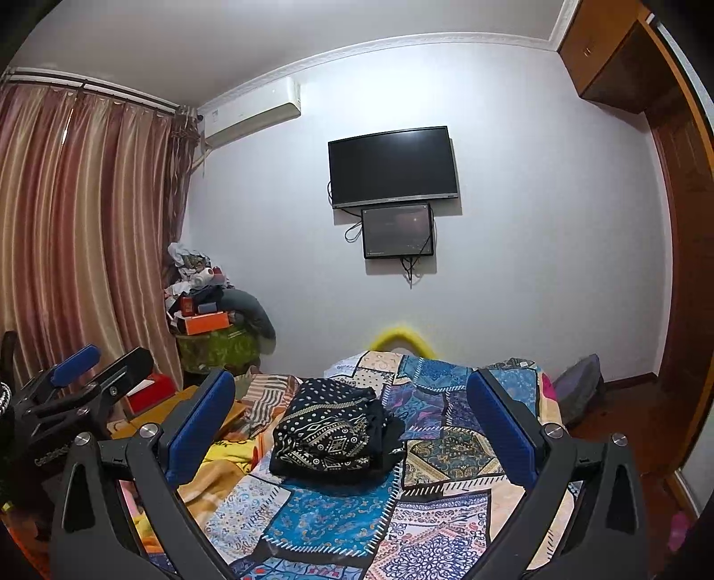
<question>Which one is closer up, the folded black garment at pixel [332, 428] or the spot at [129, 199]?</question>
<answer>The folded black garment at pixel [332, 428]</answer>
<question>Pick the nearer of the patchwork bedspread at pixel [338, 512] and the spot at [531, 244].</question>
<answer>The patchwork bedspread at pixel [338, 512]</answer>
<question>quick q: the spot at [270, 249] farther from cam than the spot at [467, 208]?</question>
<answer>Yes</answer>
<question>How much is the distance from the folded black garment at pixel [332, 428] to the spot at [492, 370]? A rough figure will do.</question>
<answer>2 feet</answer>
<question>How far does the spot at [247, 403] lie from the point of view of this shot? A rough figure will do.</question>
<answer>3 feet</answer>
